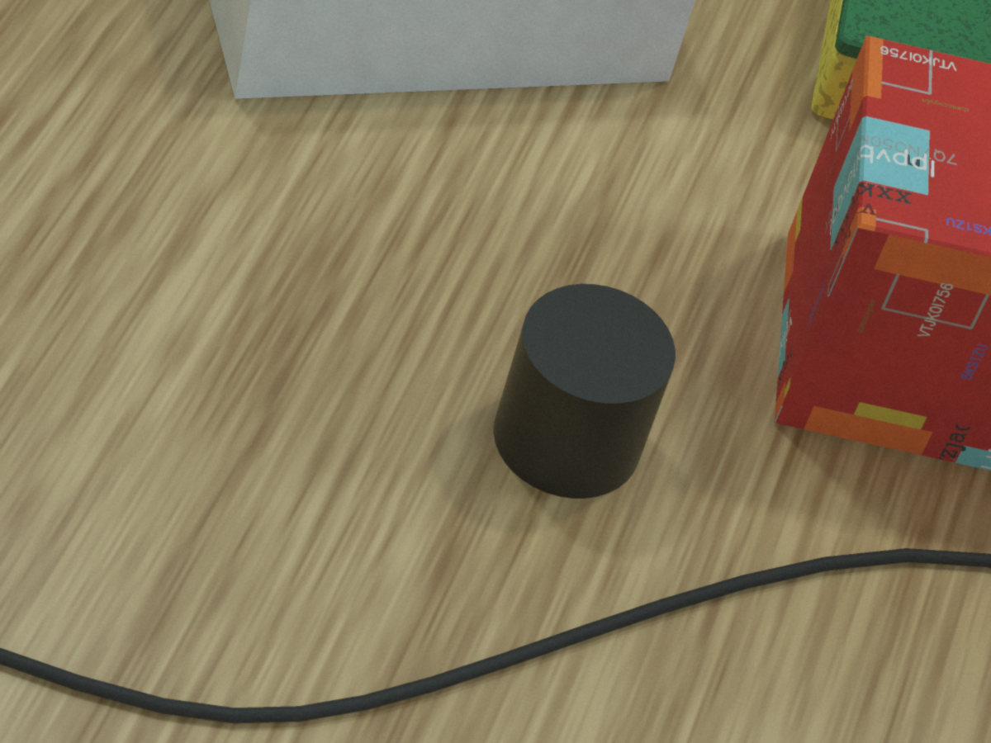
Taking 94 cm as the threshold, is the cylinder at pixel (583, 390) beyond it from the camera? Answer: No.
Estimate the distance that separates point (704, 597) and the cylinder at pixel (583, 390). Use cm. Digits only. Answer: 6
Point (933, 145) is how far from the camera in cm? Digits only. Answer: 64
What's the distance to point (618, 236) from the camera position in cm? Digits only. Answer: 71
